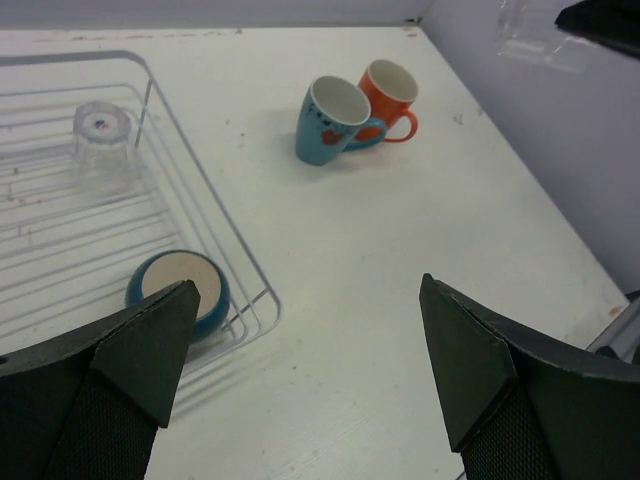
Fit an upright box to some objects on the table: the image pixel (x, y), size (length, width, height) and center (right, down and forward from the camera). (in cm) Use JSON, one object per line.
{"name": "blue mug", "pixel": [333, 109], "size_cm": [10.5, 7.9, 10.4], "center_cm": [1.8, -14.4, 52.5]}

